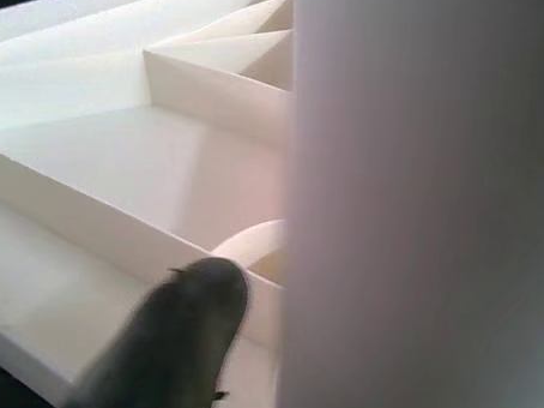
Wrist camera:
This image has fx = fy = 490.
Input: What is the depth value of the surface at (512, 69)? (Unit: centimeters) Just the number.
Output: 6.9
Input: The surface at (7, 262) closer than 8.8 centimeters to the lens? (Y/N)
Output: N.
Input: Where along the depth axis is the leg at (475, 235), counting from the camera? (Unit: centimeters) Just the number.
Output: 7.7
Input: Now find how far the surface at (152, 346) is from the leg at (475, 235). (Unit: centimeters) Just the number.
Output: 5.2
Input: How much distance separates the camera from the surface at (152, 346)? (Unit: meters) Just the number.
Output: 0.067
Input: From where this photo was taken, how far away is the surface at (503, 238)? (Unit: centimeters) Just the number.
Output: 7.6
